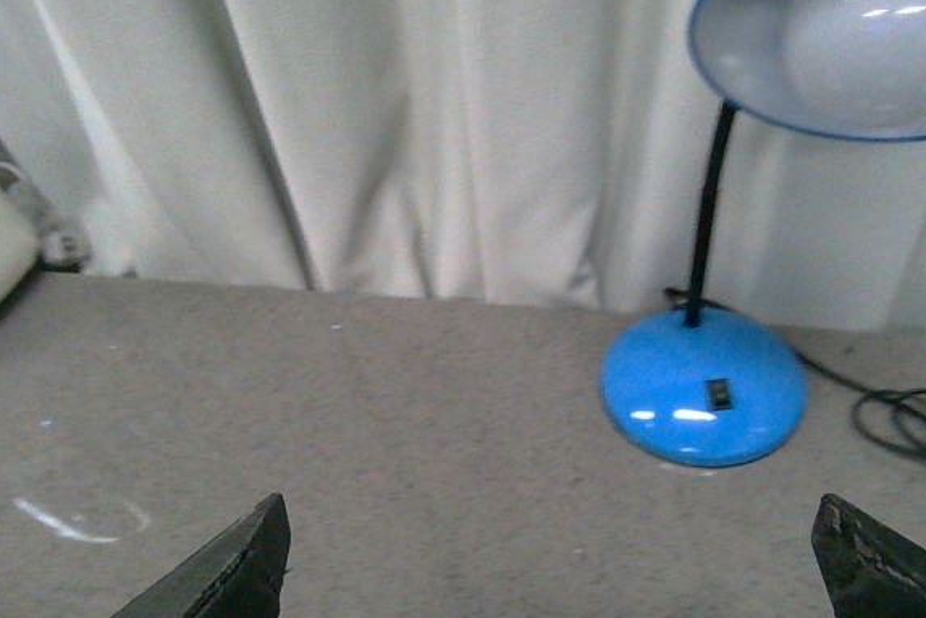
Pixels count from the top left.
- Would the gripper still be short of the blue desk lamp after advancing 6 centimeters in the direction it points? Answer yes or no.
- Yes.
- how far to strafe and how far to raise or lower to aim at the blue desk lamp
(in cm)
- Right: 10.1 centimeters; up: 5.5 centimeters.
